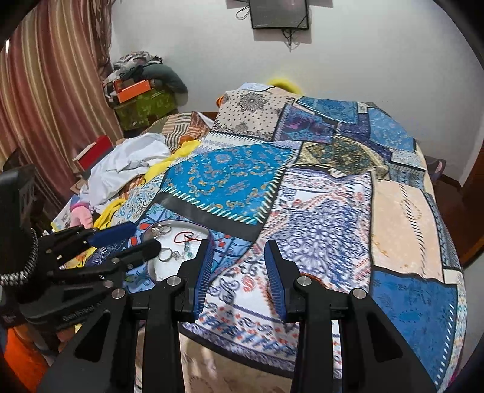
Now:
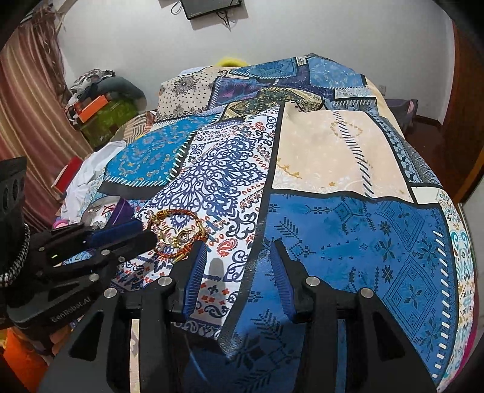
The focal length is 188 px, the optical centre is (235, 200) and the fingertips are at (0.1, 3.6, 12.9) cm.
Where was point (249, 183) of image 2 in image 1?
[358, 257]
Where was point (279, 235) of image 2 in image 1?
[381, 305]
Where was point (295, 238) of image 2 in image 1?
[389, 308]
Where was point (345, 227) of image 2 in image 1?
[411, 300]
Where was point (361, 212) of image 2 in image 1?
[418, 289]
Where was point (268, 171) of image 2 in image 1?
[368, 247]
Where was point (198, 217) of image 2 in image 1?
[324, 283]
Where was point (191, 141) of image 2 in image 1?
[280, 181]
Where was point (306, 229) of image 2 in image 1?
[395, 301]
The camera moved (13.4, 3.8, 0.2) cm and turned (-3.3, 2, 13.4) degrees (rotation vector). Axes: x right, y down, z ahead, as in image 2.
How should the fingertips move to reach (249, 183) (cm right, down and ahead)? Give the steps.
Same point in image 1: (358, 257)
Lens distortion: too large to triangulate
Estimated depth ≈ 18.1 cm
Right of the camera = (x - centre x) * depth / focal length = (249 - 235) * 18.1 / 188 = 1.3 cm
Down from the camera = (y - centre y) * depth / focal length = (183 - 200) * 18.1 / 188 = -1.6 cm
From the fingertips = (right, down, depth) - fingertips = (1.3, -1.6, 18.1) - (0.1, 3.6, 12.9) = (1.2, -5.2, 5.2) cm
Between the fingers? no
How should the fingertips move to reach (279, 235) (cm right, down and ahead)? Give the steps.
Same point in image 1: (381, 305)
Lens distortion: too large to triangulate
Estimated depth ≈ 13.4 cm
Right of the camera = (x - centre x) * depth / focal length = (279 - 235) * 13.4 / 188 = 3.1 cm
Down from the camera = (y - centre y) * depth / focal length = (235 - 200) * 13.4 / 188 = 2.5 cm
From the fingertips = (right, down, depth) - fingertips = (3.1, 2.5, 13.4) - (0.1, 3.6, 12.9) = (3.0, -1.1, 0.5) cm
Between the fingers? maybe
